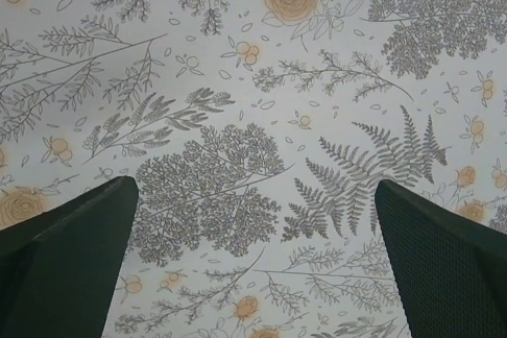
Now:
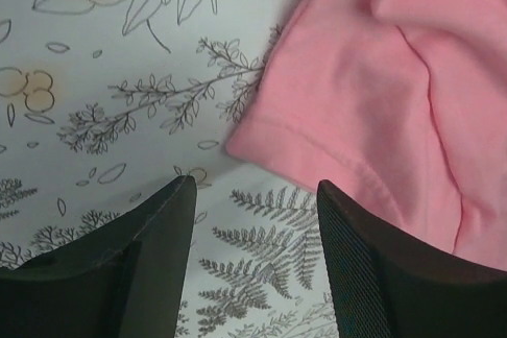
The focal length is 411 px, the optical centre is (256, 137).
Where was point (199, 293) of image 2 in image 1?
[289, 204]
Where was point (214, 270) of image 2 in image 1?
[300, 189]
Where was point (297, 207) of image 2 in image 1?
[354, 162]
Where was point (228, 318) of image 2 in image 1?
[301, 234]
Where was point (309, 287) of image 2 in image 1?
[354, 233]
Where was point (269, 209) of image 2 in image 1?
[338, 157]
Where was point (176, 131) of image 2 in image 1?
[301, 92]
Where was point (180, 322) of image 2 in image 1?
[274, 222]
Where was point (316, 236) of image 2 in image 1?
[364, 190]
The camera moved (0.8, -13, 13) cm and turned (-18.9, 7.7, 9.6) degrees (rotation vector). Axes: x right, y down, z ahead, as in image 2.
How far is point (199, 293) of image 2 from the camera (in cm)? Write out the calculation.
Match in image 1: (289, 204)
Lens distortion: small
Without the rotation = (289, 204) rotated by (18.9, -7.7, -9.6) degrees = (233, 66)
Shift in y = 66 − 293 = -227 px
Pixels from centre = 66 − 137 = -71 px
Depth = (focal length × move down − pixels from centre × move ahead) / shift = (411 × (-13) − (-71) × 13) / (-227) = (-5343 − (-923)) / (-227) = -4420 / (-227) = 19.5 cm
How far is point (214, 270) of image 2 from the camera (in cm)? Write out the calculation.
Match in image 1: (300, 189)
Lens distortion: small
Without the rotation = (300, 189) rotated by (18.9, -7.7, -9.6) degrees = (241, 49)
Shift in y = 49 − 270 = -221 px
Pixels from centre = 49 − 137 = -88 px
Depth = (focal length × move down − pixels from centre × move ahead) / shift = (411 × (-13) − (-88) × 13) / (-221) = (-5343 − (-1144)) / (-221) = -4199 / (-221) = 19.0 cm
